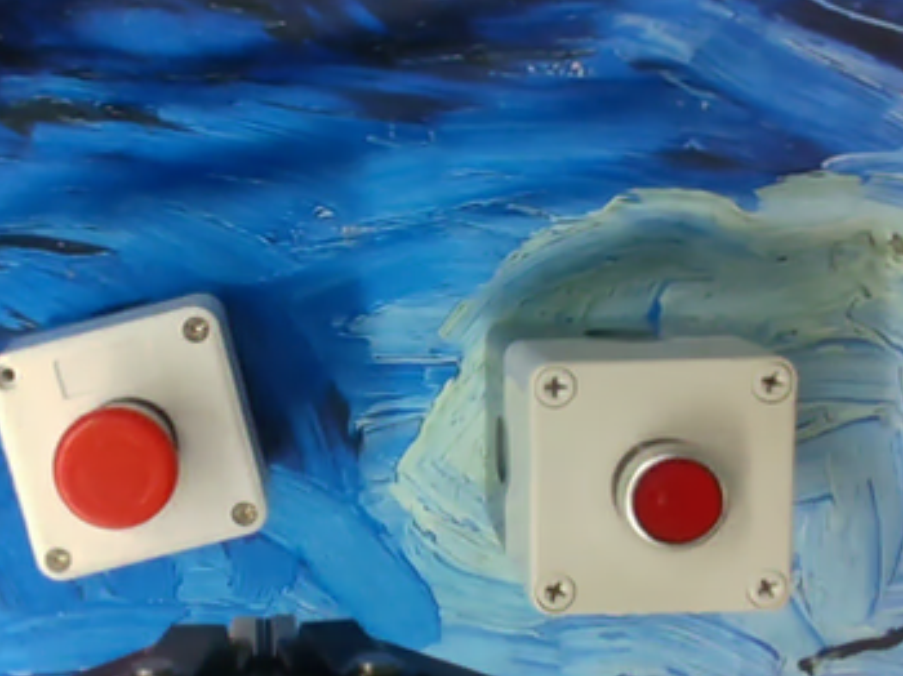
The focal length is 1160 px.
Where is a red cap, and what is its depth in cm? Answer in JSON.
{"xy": [117, 452], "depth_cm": 32.0}
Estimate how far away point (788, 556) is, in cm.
33.4
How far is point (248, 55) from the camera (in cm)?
39.5
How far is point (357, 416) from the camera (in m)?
0.414
